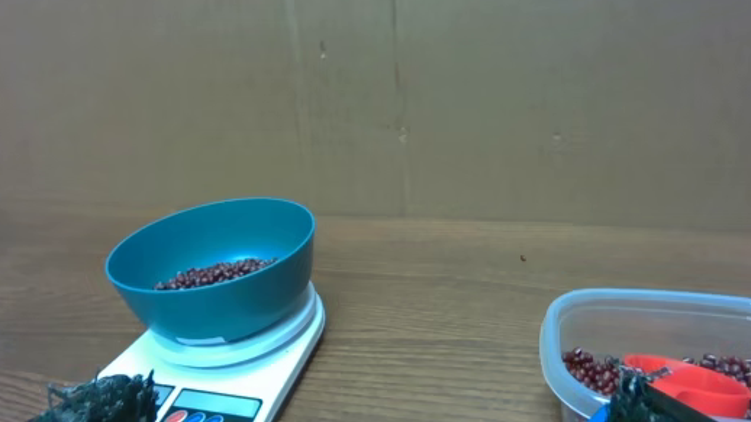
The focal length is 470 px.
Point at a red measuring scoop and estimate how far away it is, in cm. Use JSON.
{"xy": [708, 390], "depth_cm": 26.9}
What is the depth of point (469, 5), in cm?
53.0
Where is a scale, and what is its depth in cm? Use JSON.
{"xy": [223, 383], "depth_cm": 34.3}
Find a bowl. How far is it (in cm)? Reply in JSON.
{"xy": [231, 231], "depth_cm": 46.3}
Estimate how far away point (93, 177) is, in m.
0.795
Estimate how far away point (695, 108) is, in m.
0.504
